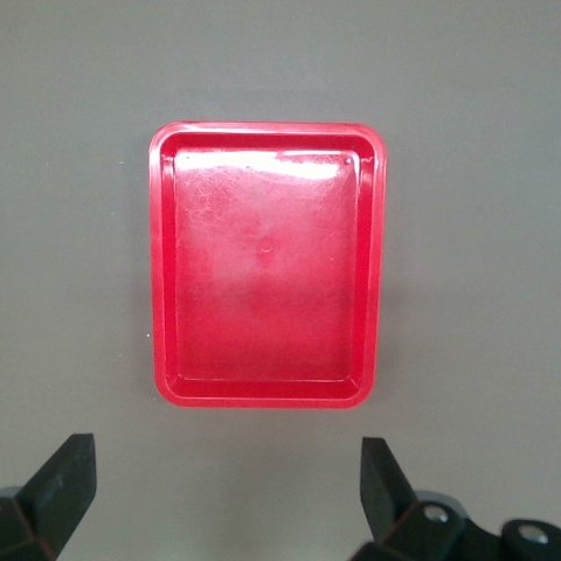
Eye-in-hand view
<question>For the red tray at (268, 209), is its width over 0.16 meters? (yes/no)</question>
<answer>Yes</answer>
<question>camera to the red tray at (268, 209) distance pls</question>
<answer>It's roughly 21.2 inches from the lens.</answer>
